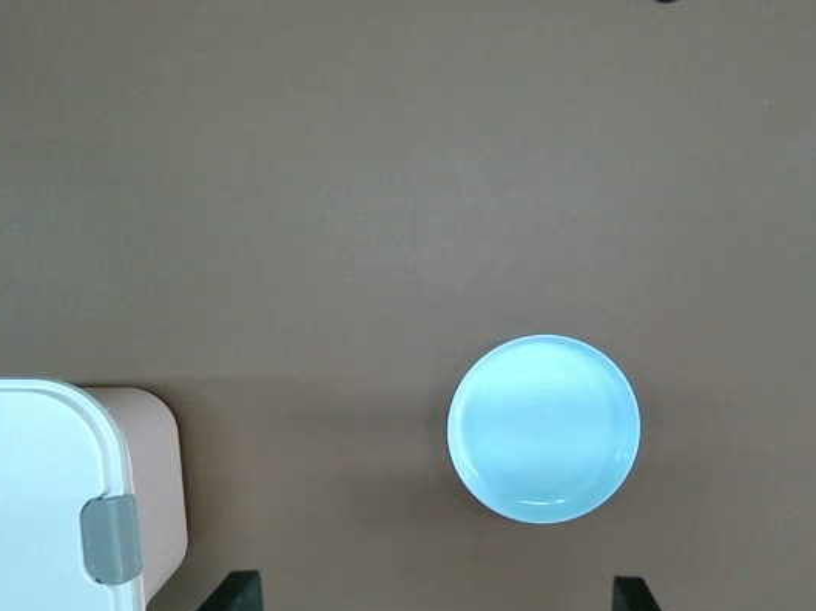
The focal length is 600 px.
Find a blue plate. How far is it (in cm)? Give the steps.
Location: (545, 428)
Endpoints: (476, 496), (611, 361)
Span in the image = √((611 - 476)² + (496 - 361)²) = 191 px
True span ≈ 18.5 cm
Depth = focal length · true span / span in the image = 600 · 18.5 / 191 = 58.1 cm
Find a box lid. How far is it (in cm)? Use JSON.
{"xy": [65, 602], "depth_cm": 44.0}
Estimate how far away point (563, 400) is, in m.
0.583
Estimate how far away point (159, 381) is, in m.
0.581
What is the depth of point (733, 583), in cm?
61.1
